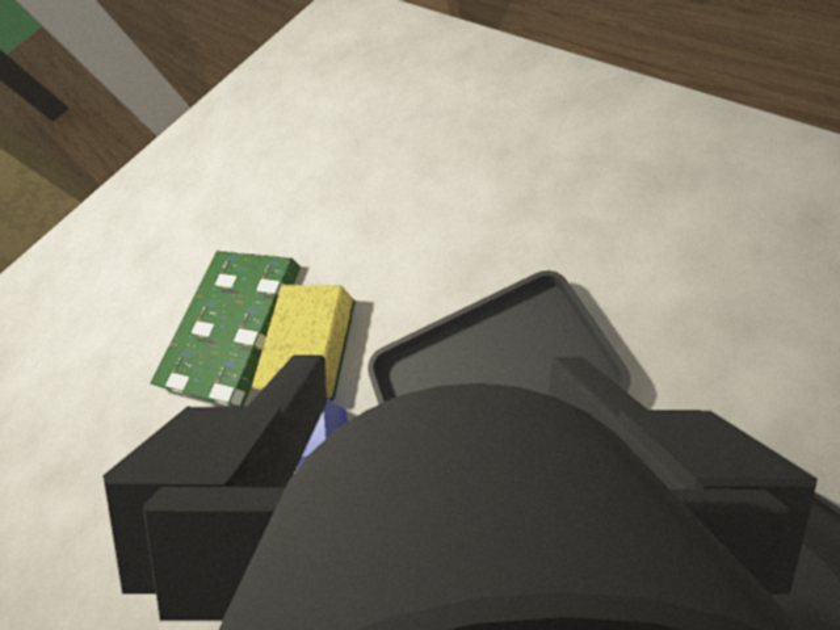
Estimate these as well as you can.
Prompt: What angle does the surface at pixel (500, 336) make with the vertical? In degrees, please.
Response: 90 deg

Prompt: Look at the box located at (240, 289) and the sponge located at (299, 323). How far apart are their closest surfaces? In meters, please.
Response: 0.013 meters

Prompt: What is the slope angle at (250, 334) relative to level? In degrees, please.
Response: 1 deg

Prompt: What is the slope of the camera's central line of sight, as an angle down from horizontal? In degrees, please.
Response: 60 deg

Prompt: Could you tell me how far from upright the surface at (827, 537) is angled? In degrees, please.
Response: 67 deg

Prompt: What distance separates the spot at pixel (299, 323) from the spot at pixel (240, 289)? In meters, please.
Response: 0.099 meters

